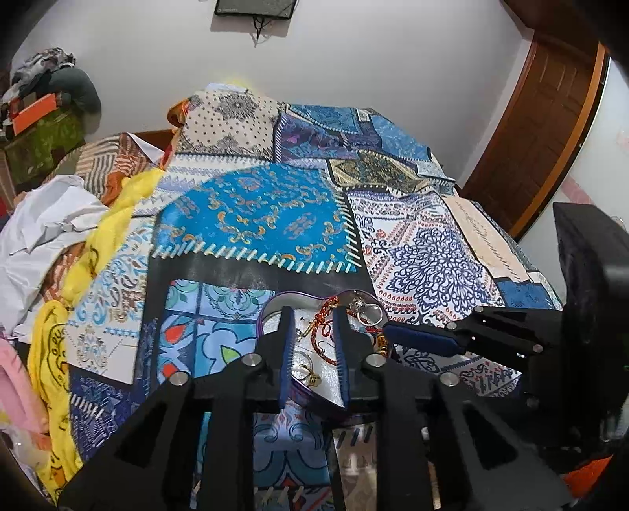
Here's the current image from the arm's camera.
Which one is deeper in the image, point (396, 120) or the heart-shaped purple tin located at (264, 315)?
Answer:
Point (396, 120)
Determine the distance from point (174, 141) to the heart-shaped purple tin located at (264, 315).
Answer:
54.9 centimeters
Would you say point (217, 328) sits under 10 centimeters away from the camera?
Answer:
No
